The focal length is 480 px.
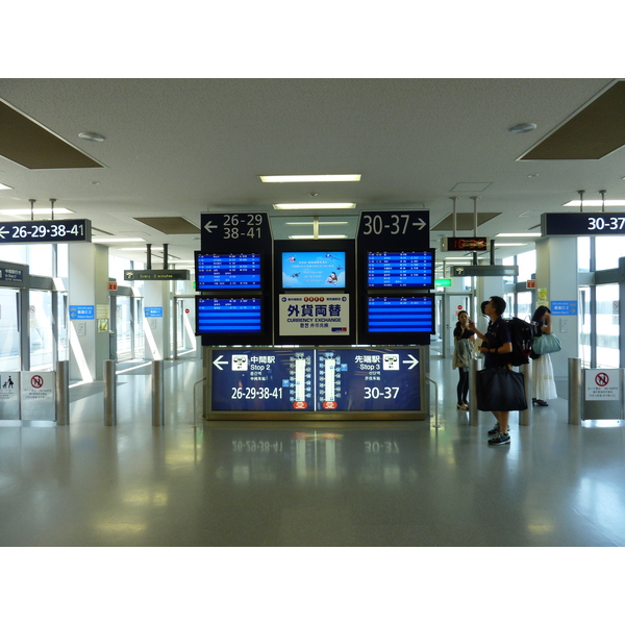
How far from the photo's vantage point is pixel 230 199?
7668 millimetres

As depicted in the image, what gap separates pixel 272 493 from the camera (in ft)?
14.2

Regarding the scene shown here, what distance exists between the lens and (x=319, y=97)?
3.85 meters

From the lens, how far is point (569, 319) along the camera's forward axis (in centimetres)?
1111

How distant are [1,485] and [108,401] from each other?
2.73 meters

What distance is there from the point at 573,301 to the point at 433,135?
8128 mm

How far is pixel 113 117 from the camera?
13.9 feet

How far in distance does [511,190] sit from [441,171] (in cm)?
167

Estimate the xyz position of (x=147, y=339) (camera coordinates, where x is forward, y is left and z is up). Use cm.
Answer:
(1855, 640, -103)

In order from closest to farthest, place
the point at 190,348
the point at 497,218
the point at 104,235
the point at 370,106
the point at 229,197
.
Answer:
1. the point at 370,106
2. the point at 229,197
3. the point at 497,218
4. the point at 104,235
5. the point at 190,348

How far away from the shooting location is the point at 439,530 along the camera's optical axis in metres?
3.53

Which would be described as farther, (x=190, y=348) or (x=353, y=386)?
(x=190, y=348)

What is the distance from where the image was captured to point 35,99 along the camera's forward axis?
3.84 metres

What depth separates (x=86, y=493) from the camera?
14.3 feet

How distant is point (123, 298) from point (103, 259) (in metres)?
6.30

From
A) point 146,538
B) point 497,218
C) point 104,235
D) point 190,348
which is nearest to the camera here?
point 146,538

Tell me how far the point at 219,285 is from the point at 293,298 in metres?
1.16

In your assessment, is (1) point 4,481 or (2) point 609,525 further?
(1) point 4,481

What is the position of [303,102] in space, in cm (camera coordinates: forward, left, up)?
(395, 7, 173)

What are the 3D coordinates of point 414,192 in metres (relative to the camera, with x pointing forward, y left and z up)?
(7.25, -1.54, 1.82)

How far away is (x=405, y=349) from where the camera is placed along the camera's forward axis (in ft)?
24.7

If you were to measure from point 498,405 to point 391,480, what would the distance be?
5.91 ft

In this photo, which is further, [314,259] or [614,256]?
[614,256]
